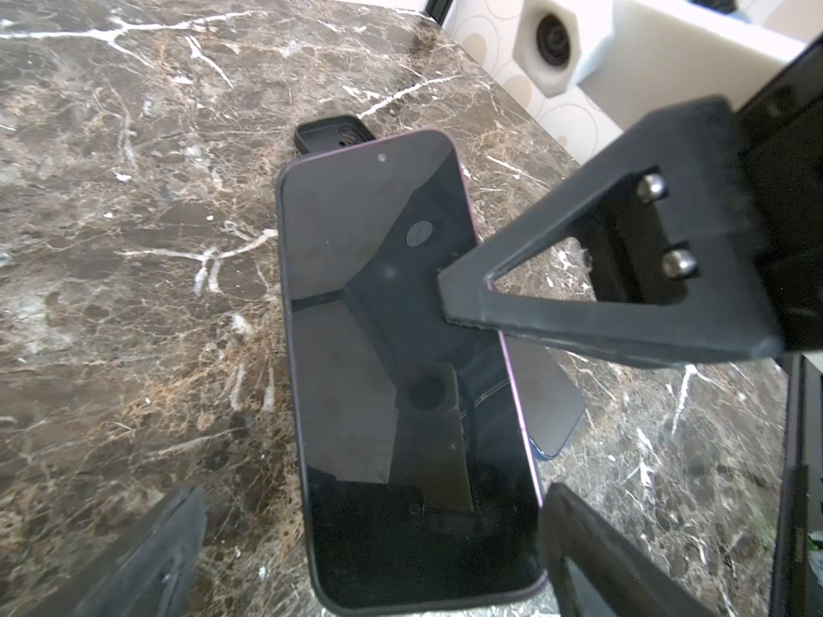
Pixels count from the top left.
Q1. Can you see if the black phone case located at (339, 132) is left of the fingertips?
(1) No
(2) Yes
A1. (2)

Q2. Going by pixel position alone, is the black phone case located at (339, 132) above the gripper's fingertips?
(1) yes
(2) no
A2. (1)

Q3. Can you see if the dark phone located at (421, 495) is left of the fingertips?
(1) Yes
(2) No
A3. (2)

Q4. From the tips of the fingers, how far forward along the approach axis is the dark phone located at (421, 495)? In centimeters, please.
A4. 0.8 centimeters

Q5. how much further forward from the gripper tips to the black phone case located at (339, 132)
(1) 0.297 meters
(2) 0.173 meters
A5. (1)

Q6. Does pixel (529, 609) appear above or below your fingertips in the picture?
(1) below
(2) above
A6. (1)

